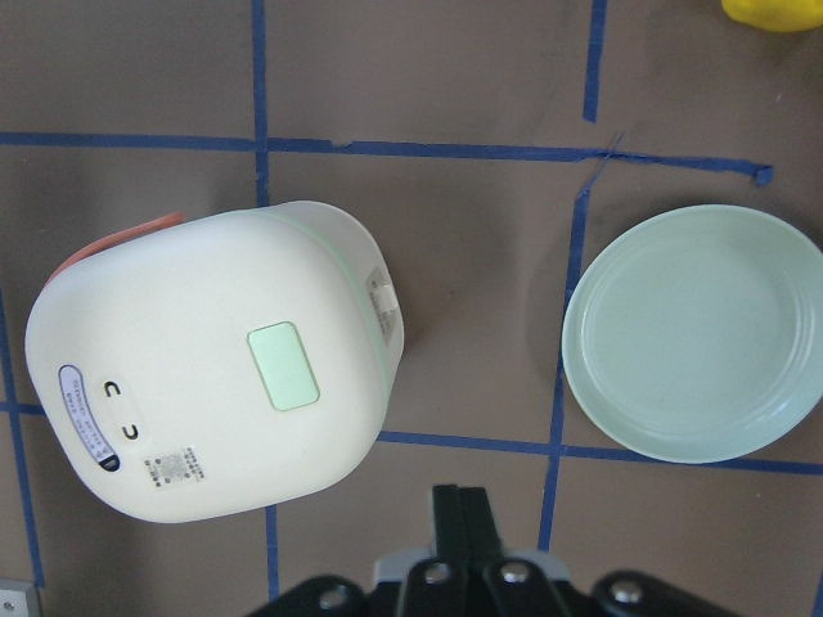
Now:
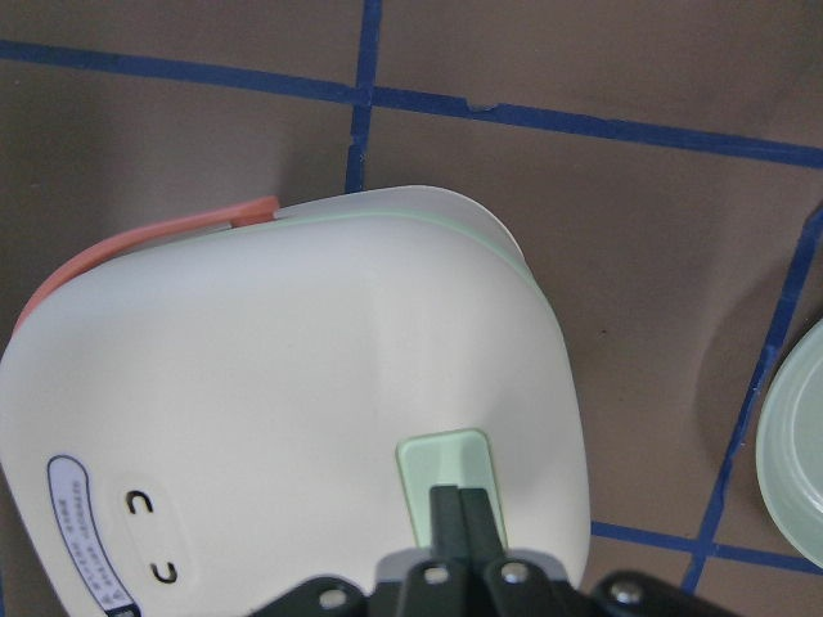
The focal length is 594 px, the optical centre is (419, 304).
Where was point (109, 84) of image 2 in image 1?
[88, 155]
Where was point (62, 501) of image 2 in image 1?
[68, 394]
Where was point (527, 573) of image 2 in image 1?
on the gripper
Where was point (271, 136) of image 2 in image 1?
[203, 179]
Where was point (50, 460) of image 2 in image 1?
[60, 369]
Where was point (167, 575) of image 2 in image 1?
[132, 433]
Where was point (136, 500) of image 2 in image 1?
[110, 388]
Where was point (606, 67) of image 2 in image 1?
[420, 109]
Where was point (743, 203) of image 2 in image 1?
[530, 191]
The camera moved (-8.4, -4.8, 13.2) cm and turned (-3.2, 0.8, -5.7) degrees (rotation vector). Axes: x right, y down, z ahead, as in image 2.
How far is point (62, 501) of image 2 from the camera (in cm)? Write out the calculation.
In image 1: (68, 394)
Lens distortion: small
With the camera's turn undone = (68, 394) rotated by (3.2, -0.8, 5.7) degrees = (53, 325)
Parallax in y = 325 − 501 = -176 px
Pixels from centre = 325 − 304 = 21 px
Depth = (focal length × move down − pixels from centre × move ahead) ÷ parallax = (594 × (-4.8) − 21 × 13.2) ÷ (-176) = (-2851.2 − 277.2) ÷ (-176) = -3128.4 ÷ (-176) = 17.8 cm
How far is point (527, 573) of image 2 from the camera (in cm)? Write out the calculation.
In image 1: it moves with the camera, so can't triangulate
Depth by eye ≈ 11.3 cm
